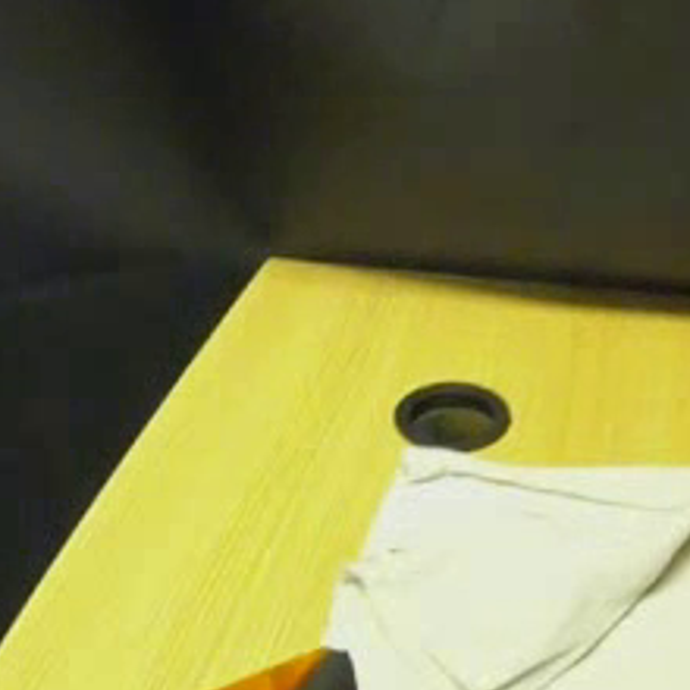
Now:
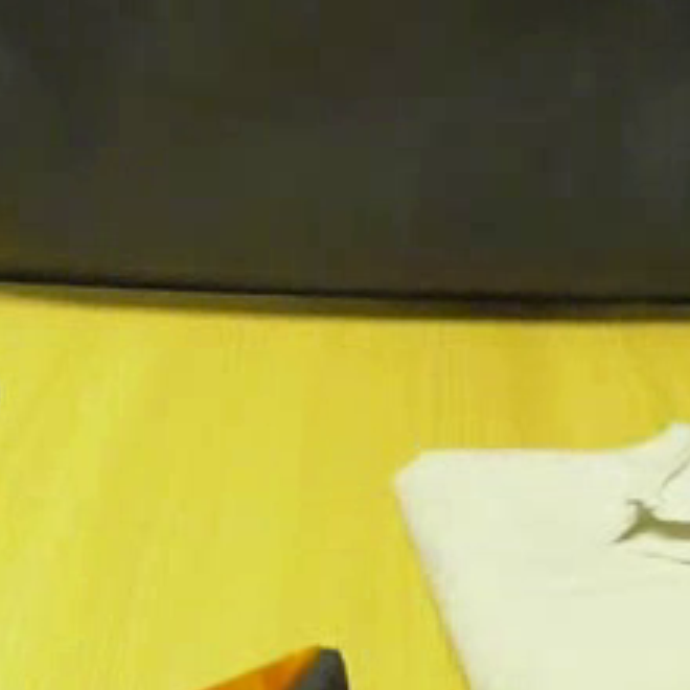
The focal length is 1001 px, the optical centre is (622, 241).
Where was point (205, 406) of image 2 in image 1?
out of view
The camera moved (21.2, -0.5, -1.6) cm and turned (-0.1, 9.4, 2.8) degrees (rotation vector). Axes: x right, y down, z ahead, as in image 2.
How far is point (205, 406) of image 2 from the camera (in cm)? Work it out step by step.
In image 1: out of view, so can't triangulate
Depth by eye ≈ 48.3 cm
